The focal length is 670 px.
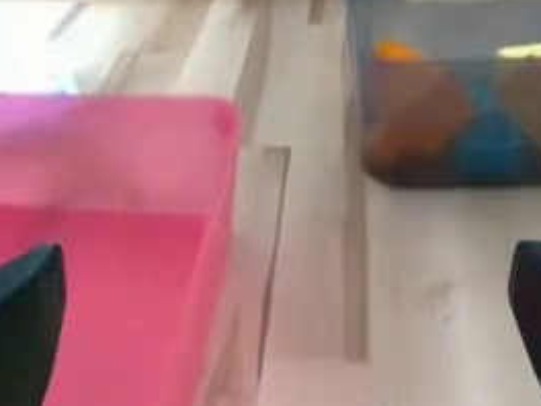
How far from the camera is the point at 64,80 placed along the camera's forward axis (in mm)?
476

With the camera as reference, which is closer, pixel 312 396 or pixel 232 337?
pixel 312 396

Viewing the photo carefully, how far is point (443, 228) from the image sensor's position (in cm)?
34.3

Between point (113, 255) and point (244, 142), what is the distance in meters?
0.12

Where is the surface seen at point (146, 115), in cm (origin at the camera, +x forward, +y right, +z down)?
(32.5, -6.2, -4.3)

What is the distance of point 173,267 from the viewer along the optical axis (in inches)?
12.82

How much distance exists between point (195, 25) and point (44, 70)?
13.2cm

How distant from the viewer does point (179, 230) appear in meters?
0.34

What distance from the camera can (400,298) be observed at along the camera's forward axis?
0.31m

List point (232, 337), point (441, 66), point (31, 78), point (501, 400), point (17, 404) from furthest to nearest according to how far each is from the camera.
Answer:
point (31, 78)
point (441, 66)
point (232, 337)
point (501, 400)
point (17, 404)

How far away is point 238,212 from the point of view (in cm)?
35.7

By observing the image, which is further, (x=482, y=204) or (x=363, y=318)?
(x=482, y=204)

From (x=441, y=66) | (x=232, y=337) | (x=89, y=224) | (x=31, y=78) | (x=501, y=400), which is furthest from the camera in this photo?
(x=31, y=78)

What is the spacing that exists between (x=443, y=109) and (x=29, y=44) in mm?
357

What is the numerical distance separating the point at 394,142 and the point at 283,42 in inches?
7.63

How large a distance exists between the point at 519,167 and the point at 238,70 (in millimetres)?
214

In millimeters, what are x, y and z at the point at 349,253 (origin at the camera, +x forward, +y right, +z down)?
(331, 38, 24)

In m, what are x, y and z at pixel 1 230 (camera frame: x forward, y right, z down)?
(0.346, -0.143, 0.015)

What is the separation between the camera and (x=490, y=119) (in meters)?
0.34

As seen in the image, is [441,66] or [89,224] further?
[89,224]

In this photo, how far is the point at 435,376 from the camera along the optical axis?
27.5 centimetres

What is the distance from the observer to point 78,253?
0.33 meters

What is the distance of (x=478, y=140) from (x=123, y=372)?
211 mm
